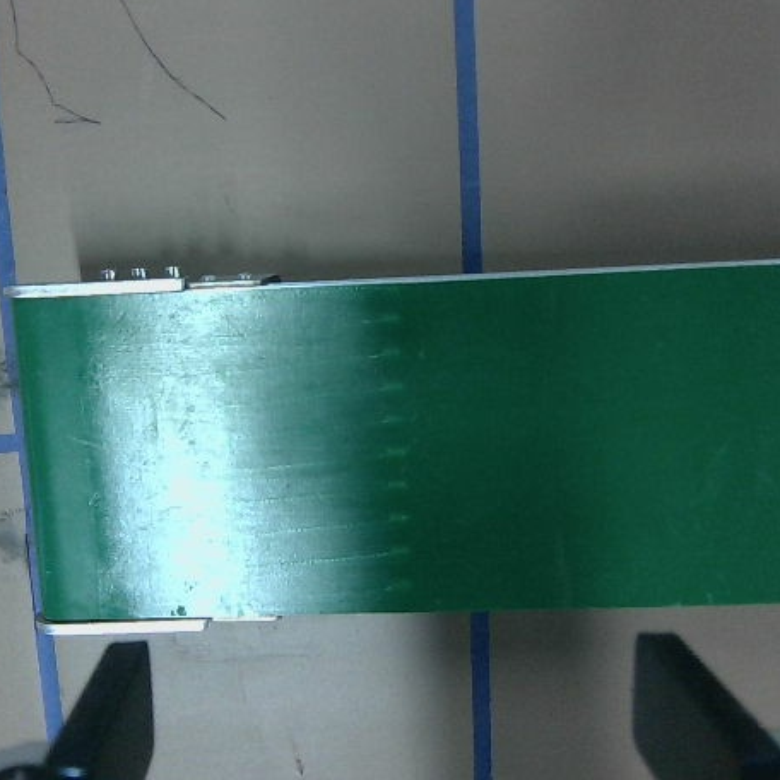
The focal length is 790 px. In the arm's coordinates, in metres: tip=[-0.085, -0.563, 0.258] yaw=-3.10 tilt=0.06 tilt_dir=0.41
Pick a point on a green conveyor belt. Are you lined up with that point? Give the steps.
Green conveyor belt: at (640, 437)
Going straight down, the gripper lands at: (377, 445)
Error right in the image ≈ 0.115 m
Error up in the image ≈ 0.003 m
Image right, in the arm's axes = (cos(yaw), sin(yaw)) = (cos(-3.10), sin(-3.10)) = (-0.999, -0.042)
Image up, in the arm's axes = (-sin(yaw), cos(yaw)) = (0.042, -0.999)
Move = error right * image right + error up * image up = 0.115 * (-0.999, -0.042) + 0.003 * (0.042, -0.999) = (-0.115, -0.008) m
Target = tip + move = (-0.085, -0.563) + (-0.115, -0.008) = (-0.200, -0.571) m
Length of the move = sqrt((-0.115)^2 + (-0.008)^2) = 0.115 m
Lined up (within 0.02 m)? 0.115 >= 0.02, so no
